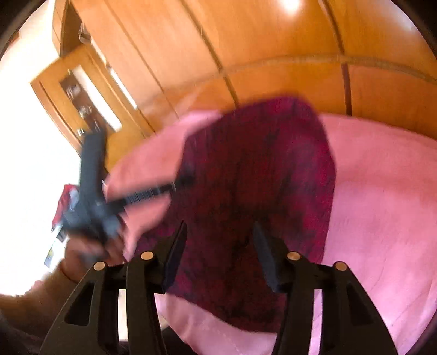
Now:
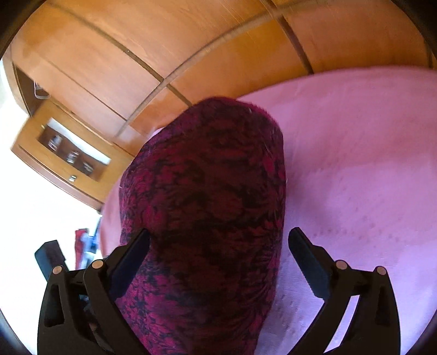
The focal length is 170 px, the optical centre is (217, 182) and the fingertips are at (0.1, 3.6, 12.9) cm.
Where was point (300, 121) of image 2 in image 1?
[338, 148]
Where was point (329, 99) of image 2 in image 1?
[362, 140]
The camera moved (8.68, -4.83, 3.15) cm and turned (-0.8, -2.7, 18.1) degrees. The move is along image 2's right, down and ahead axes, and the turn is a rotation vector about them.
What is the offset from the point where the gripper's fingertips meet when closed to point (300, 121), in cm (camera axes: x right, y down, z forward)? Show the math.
Same point in image 1: (338, 148)
Lens distortion: too large to triangulate
Depth by eye ≈ 21.3 cm
Right of the camera ≈ 11.9 cm
Down from the camera ≈ -8.9 cm
From the fingertips = (right, down, depth) - fingertips = (11.9, -8.9, 21.3) - (0.1, 3.6, 12.9) = (11.8, -12.5, 8.4) cm
Between the fingers? no
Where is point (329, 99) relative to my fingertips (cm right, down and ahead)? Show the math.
Same point in image 1: (362, 140)
Lens distortion: too large to triangulate
Depth by eye ≈ 19.5 cm
Right of the camera ≈ 17.1 cm
Down from the camera ≈ -12.8 cm
From the fingertips = (right, down, depth) - fingertips = (17.1, -12.8, 19.5) - (0.1, 3.6, 12.9) = (17.0, -16.4, 6.6) cm
Between the fingers? no
